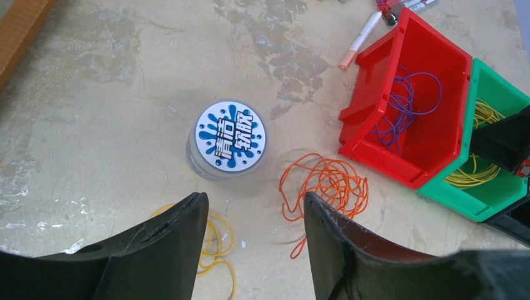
Which would be harder to squeeze onto a nearly full shelf, the red bin @ column 413, row 47 or the round printed lid?
A) the round printed lid
B) the red bin
B

If only a small patch of counter is free, is the round printed lid the worse one to put there rather than the red bin @ column 413, row 47?
A) no
B) yes
A

